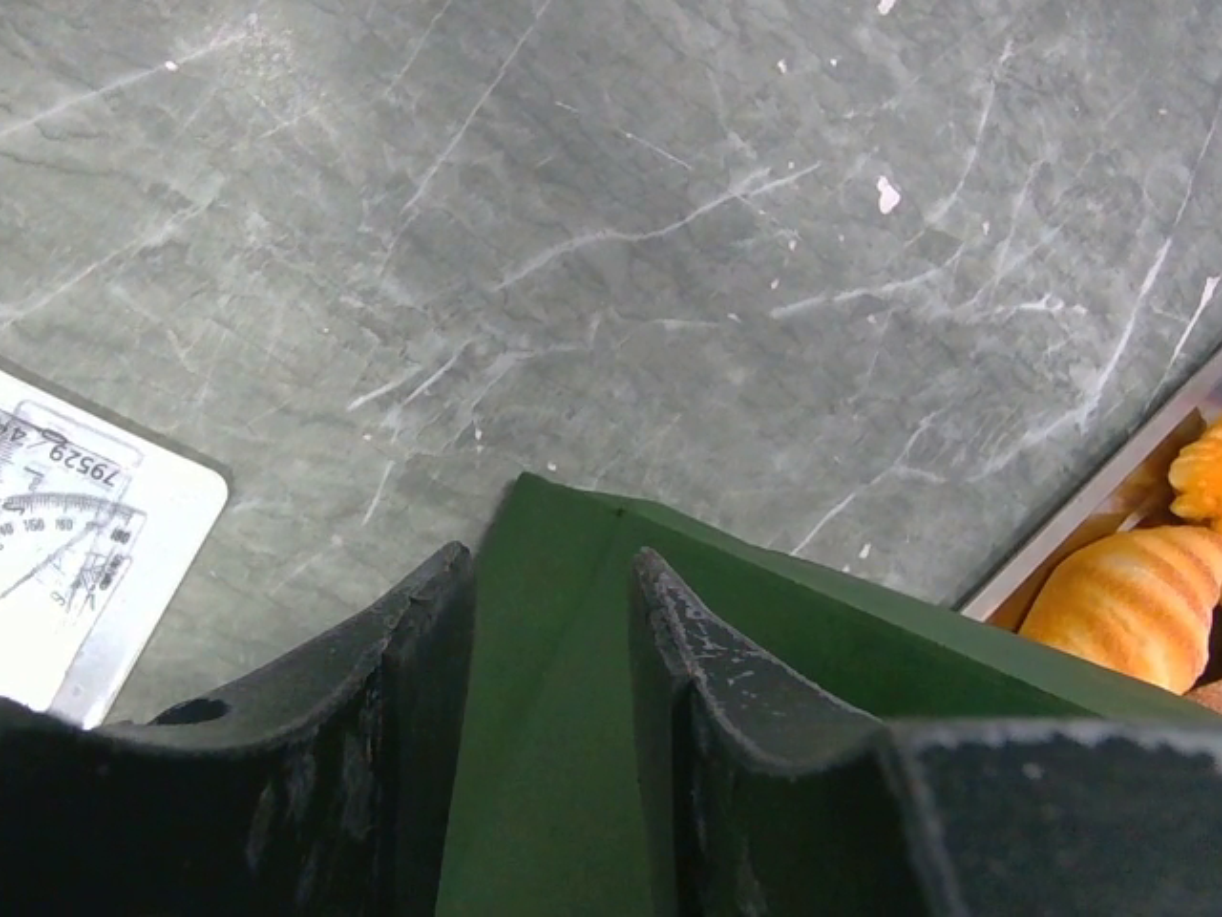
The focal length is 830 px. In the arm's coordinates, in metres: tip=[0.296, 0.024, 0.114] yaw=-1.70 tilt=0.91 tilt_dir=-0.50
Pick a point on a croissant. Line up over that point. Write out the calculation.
Croissant: pixel (1135, 597)
Where the gripper would land: (410, 501)
Offset right in the picture ≈ 0.289 m
Offset up in the picture ≈ -0.045 m
Picture right, in the arm's axes = (cos(yaw), sin(yaw)) = (cos(-1.70), sin(-1.70)) = (-0.129, -0.992)
Picture up, in the arm's axes = (-sin(yaw), cos(yaw)) = (0.992, -0.129)
Move = offset right × picture right + offset up × picture up = 0.289 × (-0.129, -0.992) + (-0.045) × (0.992, -0.129) = (-0.082, -0.281) m
New position = tip + move = (0.296, 0.024) + (-0.082, -0.281) = (0.214, -0.257) m
Length of the move = √((-0.082)² + (-0.281)²) = 0.293 m
Lined up already (within 0.02 m)? 0.293 ≥ 0.02, so no
